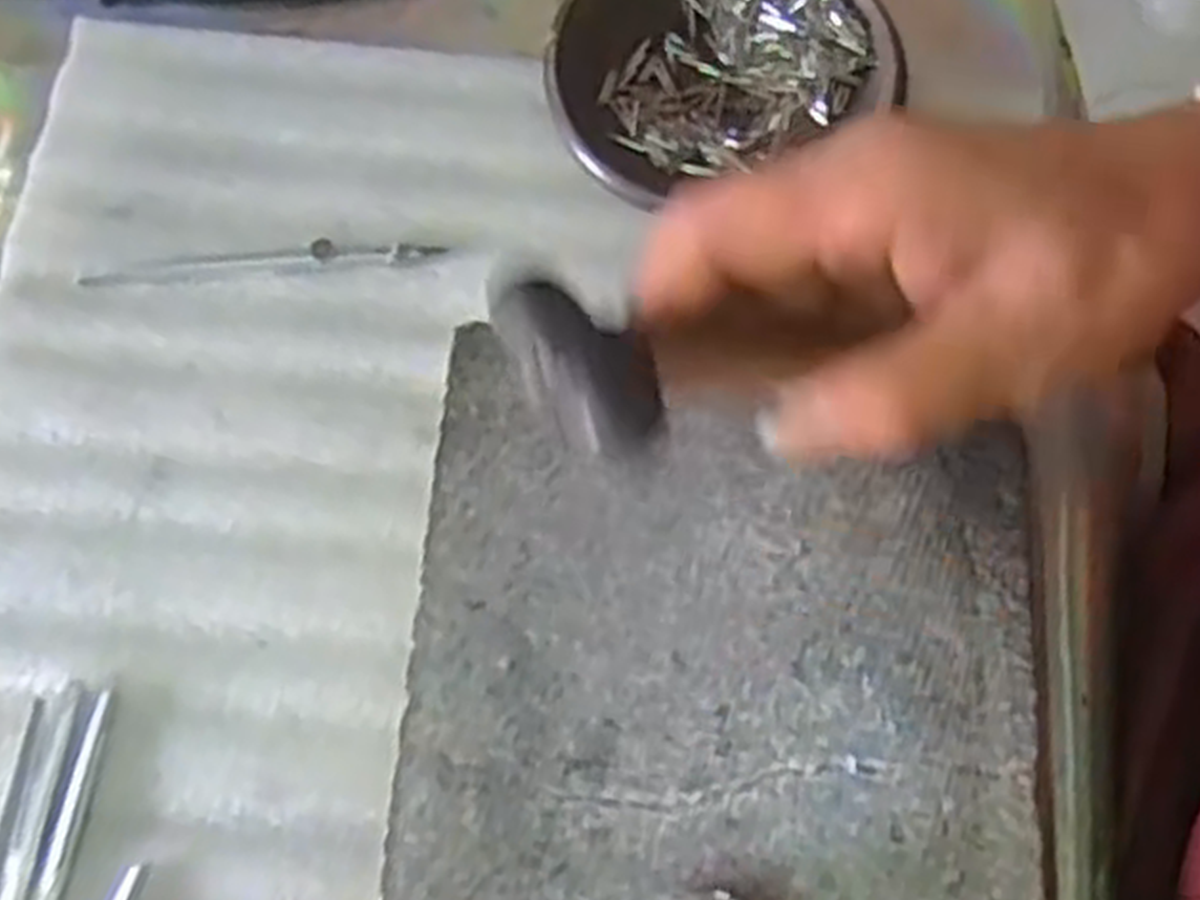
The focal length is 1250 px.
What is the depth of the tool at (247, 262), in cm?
38.8
